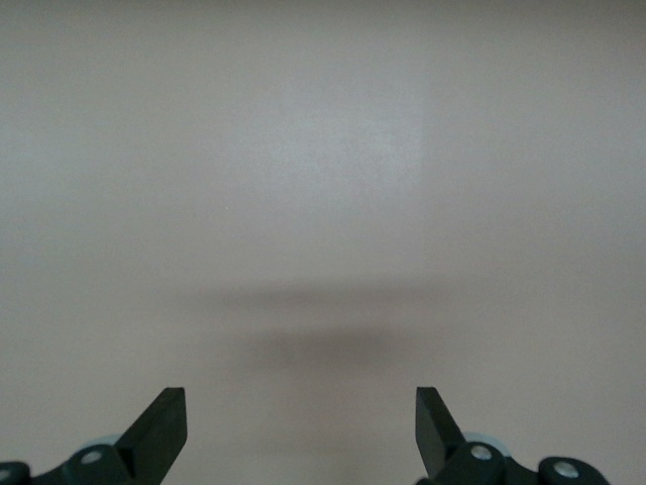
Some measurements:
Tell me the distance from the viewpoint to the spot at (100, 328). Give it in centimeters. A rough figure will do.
55 centimeters
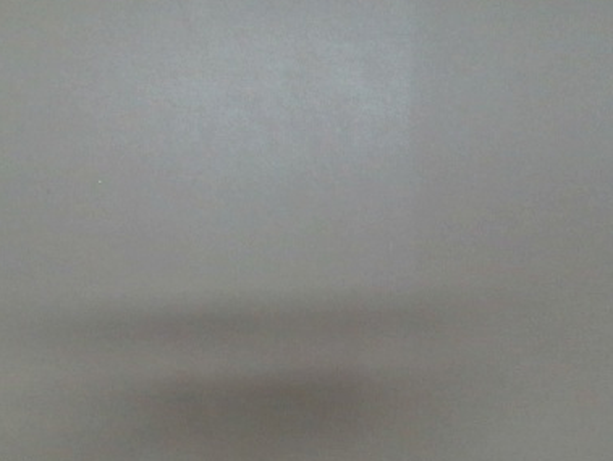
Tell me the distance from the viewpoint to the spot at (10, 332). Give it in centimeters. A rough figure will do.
53 centimeters
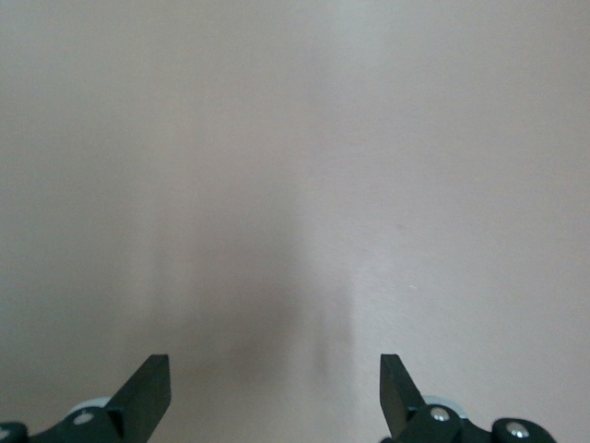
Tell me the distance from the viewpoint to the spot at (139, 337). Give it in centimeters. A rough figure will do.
25 centimeters
